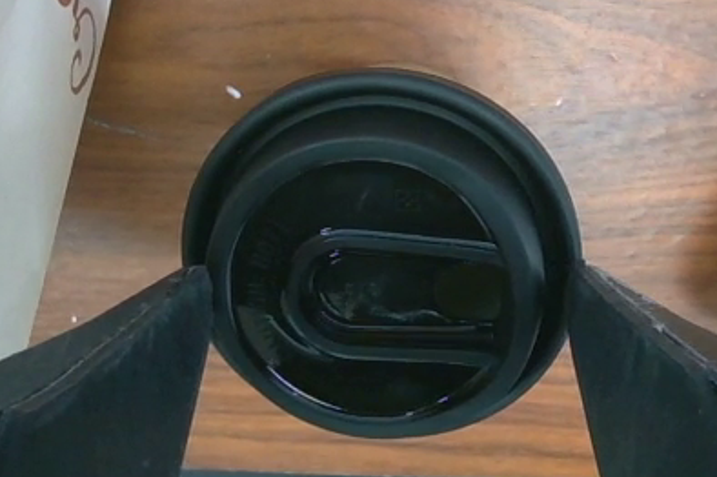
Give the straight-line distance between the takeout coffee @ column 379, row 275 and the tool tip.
0.4cm
